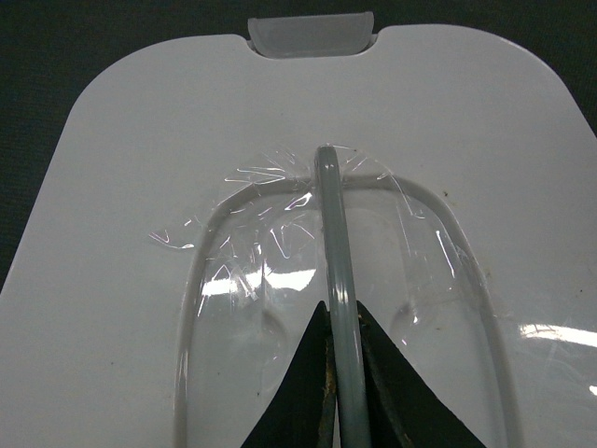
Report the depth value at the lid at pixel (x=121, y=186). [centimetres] 15.0 cm
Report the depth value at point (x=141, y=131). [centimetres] 16.2 cm
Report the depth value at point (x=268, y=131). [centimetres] 15.9 cm
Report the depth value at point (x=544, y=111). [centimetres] 16.0 cm
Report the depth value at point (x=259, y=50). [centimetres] 18.0 cm
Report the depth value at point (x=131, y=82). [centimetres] 17.6 cm
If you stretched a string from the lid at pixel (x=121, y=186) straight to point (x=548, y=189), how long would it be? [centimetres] 16.6 cm
